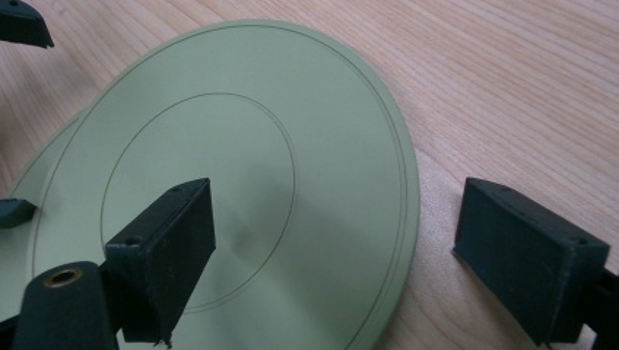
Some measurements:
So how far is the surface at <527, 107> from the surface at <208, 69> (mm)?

About 125 millimeters apart.

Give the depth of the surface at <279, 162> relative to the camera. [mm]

114 millimeters or so.

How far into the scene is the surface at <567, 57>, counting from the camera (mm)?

Looks like 110 millimeters.

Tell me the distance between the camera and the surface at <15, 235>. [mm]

138 millimeters from the camera.

